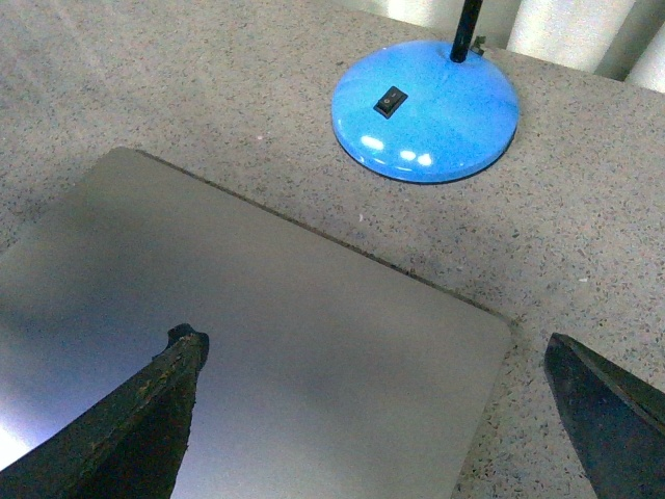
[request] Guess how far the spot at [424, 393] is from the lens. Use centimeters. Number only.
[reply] 21
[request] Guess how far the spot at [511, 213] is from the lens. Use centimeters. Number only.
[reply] 27
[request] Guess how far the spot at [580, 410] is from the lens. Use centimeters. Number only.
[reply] 9
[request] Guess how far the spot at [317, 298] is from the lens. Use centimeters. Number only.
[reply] 24
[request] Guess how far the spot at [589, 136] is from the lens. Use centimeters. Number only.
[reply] 30
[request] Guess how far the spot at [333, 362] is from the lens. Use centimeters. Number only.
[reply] 22
